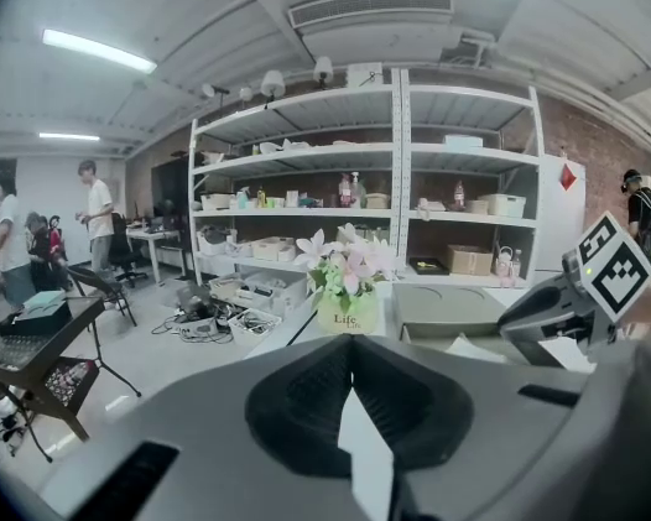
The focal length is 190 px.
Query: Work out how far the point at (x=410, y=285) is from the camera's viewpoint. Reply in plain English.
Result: It's 44.1 cm away.
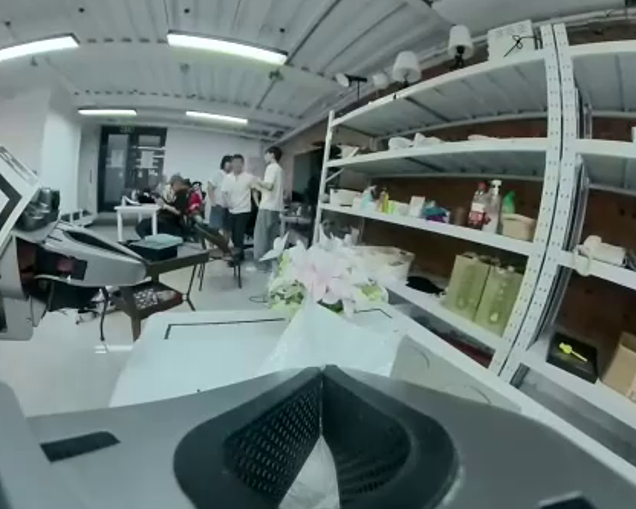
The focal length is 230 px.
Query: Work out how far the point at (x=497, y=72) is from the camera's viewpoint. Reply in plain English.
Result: It's 77.8 cm away.
